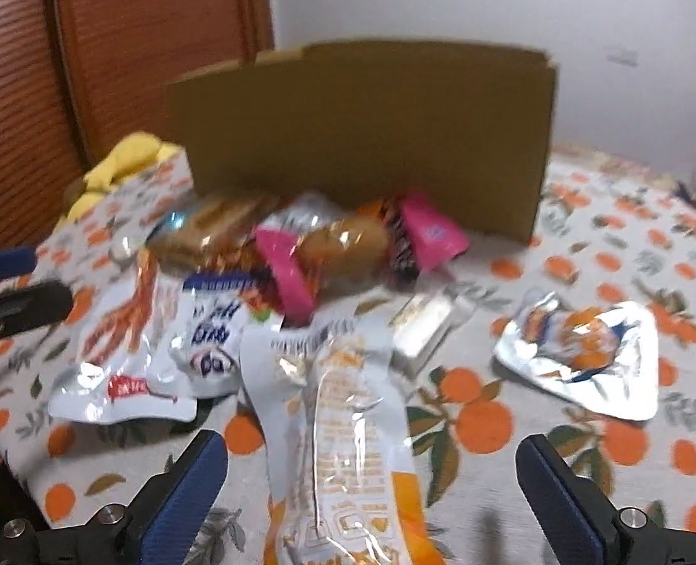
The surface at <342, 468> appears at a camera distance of 4.6in.
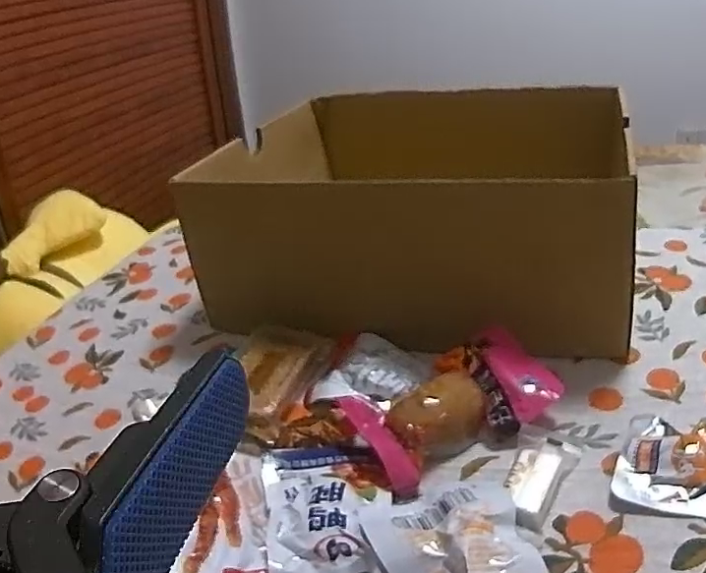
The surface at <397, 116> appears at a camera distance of 21.9in.
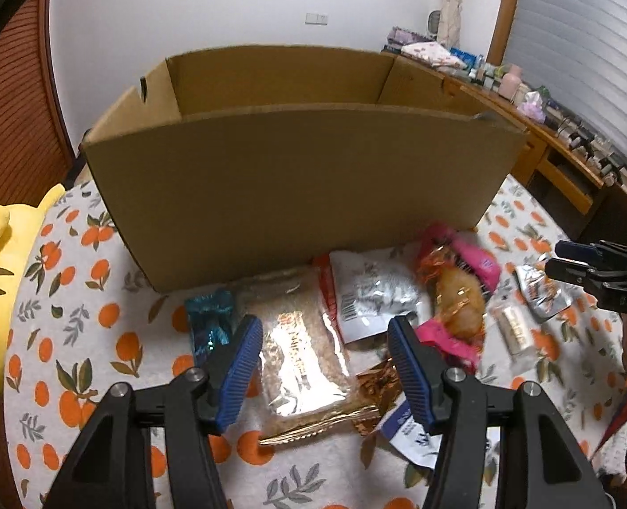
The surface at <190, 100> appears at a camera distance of 10.4in.
